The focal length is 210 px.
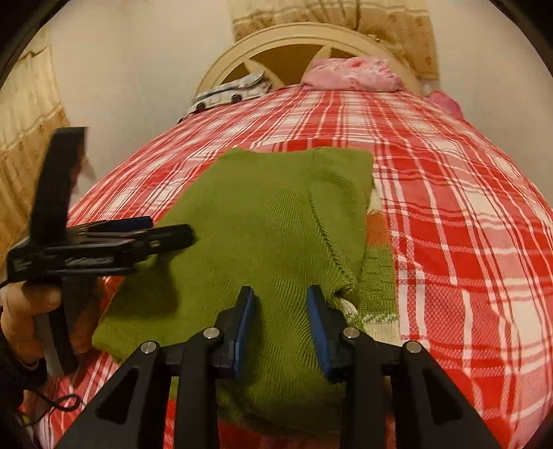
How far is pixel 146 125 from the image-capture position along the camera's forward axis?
1592 millimetres

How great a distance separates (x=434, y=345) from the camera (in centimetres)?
9.0

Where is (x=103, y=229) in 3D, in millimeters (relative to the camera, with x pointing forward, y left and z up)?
(160, 177, 9)

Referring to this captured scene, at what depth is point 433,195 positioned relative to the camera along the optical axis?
0.195 meters

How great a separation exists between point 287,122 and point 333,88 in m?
0.666

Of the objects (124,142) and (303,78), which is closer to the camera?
(303,78)

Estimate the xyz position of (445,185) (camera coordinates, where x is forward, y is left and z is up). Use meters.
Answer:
(0.201, -0.211, 0.067)

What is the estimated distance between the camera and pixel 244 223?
16.2 cm

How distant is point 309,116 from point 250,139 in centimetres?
19.1

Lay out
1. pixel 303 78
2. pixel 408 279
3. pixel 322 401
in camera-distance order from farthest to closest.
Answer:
pixel 303 78 > pixel 408 279 > pixel 322 401

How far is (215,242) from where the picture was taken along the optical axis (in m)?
0.156

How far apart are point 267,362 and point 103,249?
116 mm

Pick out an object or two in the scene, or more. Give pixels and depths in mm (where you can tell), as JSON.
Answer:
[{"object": "cream round headboard", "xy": [277, 45]}, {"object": "green knitted garment", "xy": [270, 225], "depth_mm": 153}]

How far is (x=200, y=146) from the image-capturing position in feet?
1.611

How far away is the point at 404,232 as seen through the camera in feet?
0.556

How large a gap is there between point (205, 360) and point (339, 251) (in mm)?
93

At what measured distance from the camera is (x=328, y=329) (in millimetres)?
78

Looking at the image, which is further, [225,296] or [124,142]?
[124,142]
